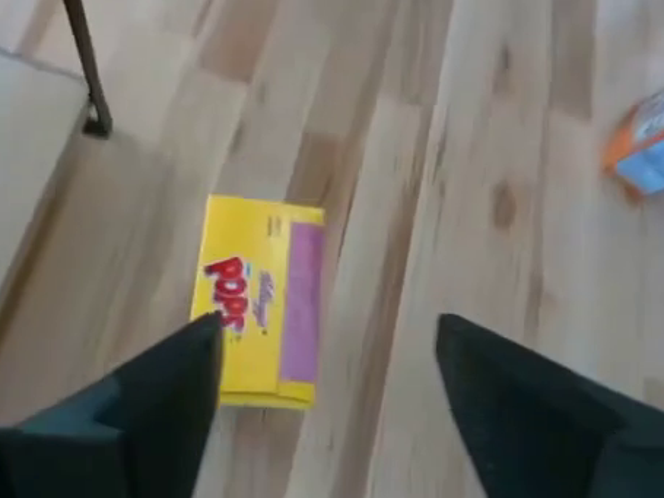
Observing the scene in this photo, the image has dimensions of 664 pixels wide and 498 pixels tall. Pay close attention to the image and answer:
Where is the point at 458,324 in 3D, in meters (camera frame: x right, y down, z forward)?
(0.026, 0.016, 0.102)

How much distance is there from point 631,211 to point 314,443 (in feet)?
0.984

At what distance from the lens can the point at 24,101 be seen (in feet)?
0.750

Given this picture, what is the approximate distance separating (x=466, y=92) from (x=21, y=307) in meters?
0.336

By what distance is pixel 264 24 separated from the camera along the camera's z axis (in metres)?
0.338

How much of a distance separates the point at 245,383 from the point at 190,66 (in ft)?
0.799

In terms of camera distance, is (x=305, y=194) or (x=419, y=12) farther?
(x=419, y=12)

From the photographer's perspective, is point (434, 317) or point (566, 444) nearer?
point (566, 444)

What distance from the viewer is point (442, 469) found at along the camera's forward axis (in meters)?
0.282

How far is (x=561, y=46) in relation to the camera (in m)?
0.415

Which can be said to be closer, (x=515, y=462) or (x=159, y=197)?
(x=515, y=462)

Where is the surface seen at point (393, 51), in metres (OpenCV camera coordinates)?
(0.046, -0.149, 0.363)

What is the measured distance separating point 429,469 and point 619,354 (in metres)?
0.163

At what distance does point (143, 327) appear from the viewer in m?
0.257

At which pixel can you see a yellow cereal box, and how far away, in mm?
(261, 298), 156 mm

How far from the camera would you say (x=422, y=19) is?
381mm

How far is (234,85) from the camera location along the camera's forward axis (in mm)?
317

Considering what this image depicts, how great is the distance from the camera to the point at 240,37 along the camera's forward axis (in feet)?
1.081
